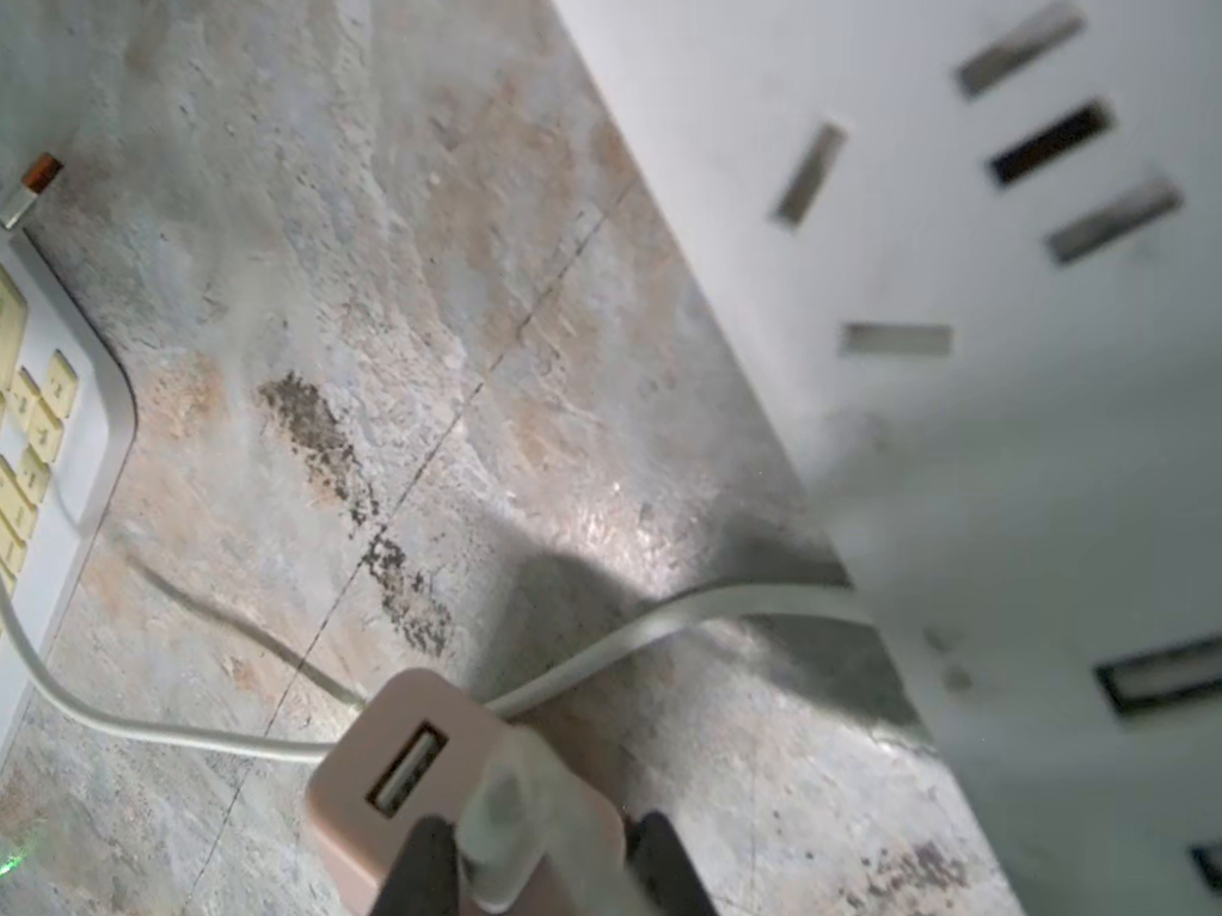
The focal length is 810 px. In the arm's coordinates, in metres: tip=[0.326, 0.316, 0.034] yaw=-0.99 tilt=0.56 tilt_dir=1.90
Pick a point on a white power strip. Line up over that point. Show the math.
White power strip: at (1113, 372)
Going straight down, the gripper lands at: (530, 860)
Offset right in the picture ≈ 0.044 m
Offset up in the picture ≈ 0.062 m
Picture right, in the arm's axes = (cos(yaw), sin(yaw)) = (cos(-0.99), sin(-0.99)) = (0.549, -0.836)
Picture up, in the arm's axes = (-sin(yaw), cos(yaw)) = (0.836, 0.549)
Move = offset right × picture right + offset up × picture up = 0.044 × (0.549, -0.836) + 0.062 × (0.836, 0.549) = (0.076, -0.003) m
Goal = tip + move = (0.326, 0.316) + (0.076, -0.003) = (0.402, 0.313) m
Length of the move = √(0.076² + (-0.003)²) = 0.076 m
Lined up before moving (within 0.02 m)? 0.076 ≥ 0.02, so no
